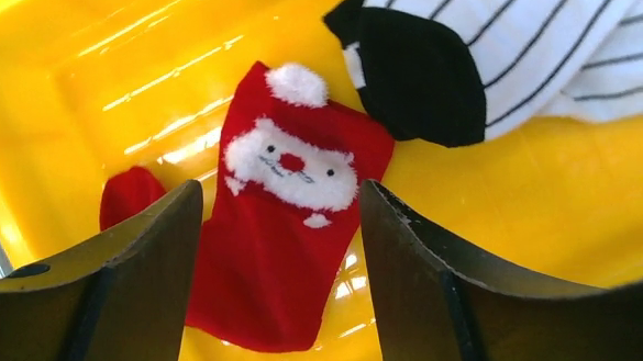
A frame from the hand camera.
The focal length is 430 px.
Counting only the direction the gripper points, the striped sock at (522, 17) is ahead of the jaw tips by 3 inches.
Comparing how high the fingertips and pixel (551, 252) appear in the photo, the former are higher.
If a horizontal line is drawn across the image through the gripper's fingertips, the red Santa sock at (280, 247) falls below it.
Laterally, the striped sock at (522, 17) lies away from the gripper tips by 4 inches right.
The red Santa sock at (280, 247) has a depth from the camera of 8 inches.
